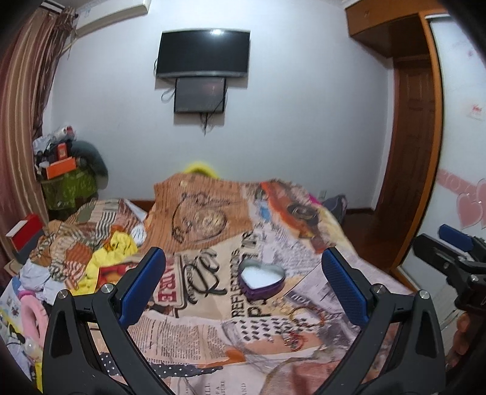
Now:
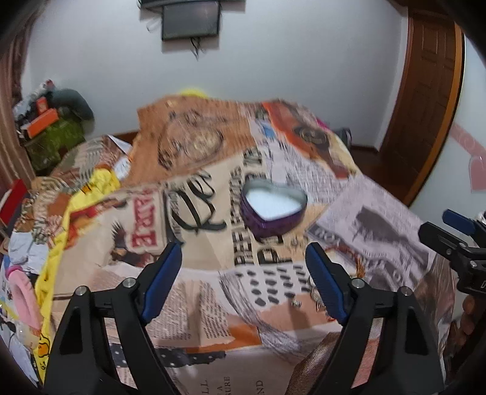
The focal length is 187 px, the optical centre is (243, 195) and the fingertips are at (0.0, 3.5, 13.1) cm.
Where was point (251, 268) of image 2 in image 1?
[243, 318]
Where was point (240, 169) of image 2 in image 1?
[238, 250]
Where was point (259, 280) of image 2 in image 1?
[247, 326]
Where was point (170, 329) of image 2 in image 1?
[187, 352]
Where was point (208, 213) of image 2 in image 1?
[214, 283]
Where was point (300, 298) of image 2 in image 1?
[273, 337]
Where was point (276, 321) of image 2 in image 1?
[256, 349]
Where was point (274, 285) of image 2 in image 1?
[257, 329]
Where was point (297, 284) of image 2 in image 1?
[273, 329]
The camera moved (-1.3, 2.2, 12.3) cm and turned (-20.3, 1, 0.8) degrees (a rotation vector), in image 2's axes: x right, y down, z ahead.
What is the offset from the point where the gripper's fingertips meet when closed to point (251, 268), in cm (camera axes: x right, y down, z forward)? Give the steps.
Match in image 1: (243, 318)
Lens distortion: too large to triangulate
Depth by eye ≈ 19.6 cm
Right of the camera ≈ 0.9 cm
Down from the camera ≈ 8.0 cm
From the fingertips = (right, down, depth) - fingertips = (0.9, 8.0, 19.6) - (0.0, 3.5, 13.1) = (0.9, 4.5, 6.5) cm
Between the fingers? no
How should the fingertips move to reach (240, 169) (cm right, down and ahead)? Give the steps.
Match in image 1: (238, 250)
Lens distortion: too large to triangulate
Depth by eye ≈ 35.2 cm
Right of the camera = (x - centre x) · depth / focal length = (240 - 243) · 35.2 / 187 = -0.6 cm
Down from the camera = (y - centre y) · depth / focal length = (169 - 195) · 35.2 / 187 = -4.9 cm
From the fingertips = (right, down, depth) - fingertips = (-0.6, -4.9, 35.2) - (0.0, 3.5, 13.1) = (-0.6, -8.4, 22.1) cm
Between the fingers? no
